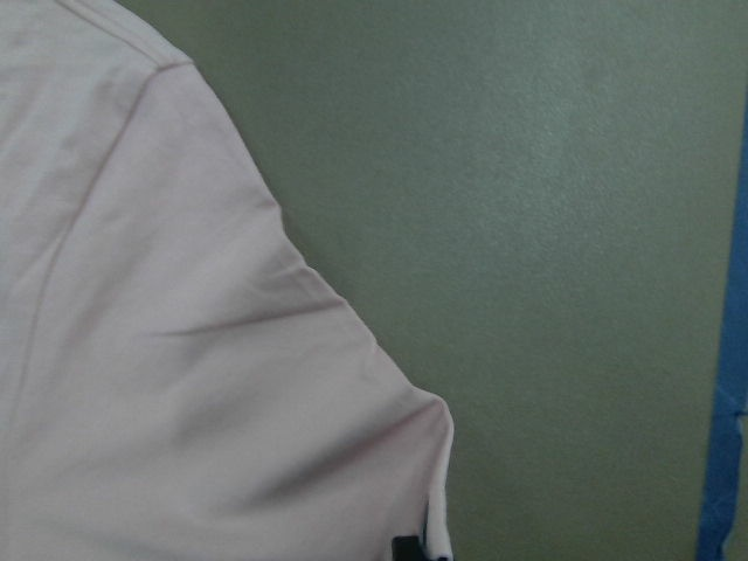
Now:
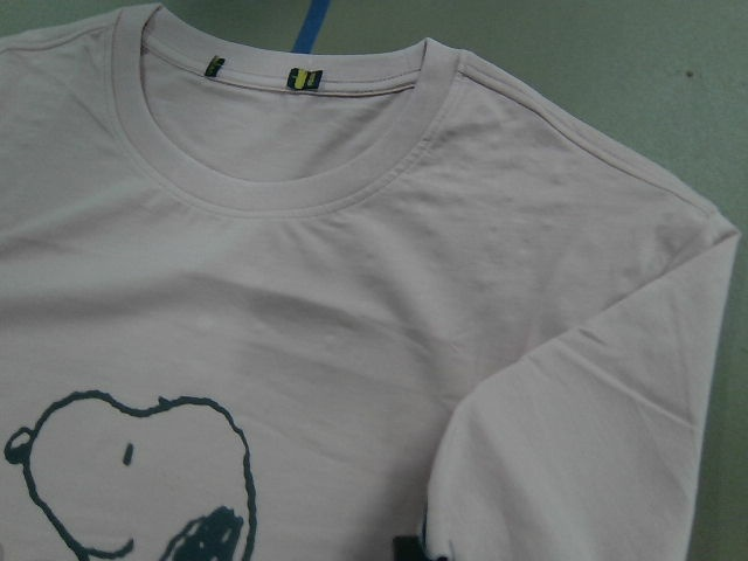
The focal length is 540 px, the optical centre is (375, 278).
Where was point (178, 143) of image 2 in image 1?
out of view
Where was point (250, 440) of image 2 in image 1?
out of view
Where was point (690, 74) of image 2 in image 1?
out of view
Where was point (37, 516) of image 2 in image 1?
out of view
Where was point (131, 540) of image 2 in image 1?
out of view
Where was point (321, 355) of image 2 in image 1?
out of view
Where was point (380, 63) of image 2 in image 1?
out of view
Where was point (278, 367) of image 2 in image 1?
out of view
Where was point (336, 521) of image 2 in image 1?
out of view
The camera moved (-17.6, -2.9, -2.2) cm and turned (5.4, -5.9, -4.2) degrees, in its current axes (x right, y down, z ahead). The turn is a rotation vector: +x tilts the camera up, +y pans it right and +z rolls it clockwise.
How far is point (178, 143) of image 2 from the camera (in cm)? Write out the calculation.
Same point in image 1: out of view, so can't triangulate
Depth ~ 27.5 cm
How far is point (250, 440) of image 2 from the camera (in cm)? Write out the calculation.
Same point in image 1: out of view, so can't triangulate
Depth ~ 22.8 cm
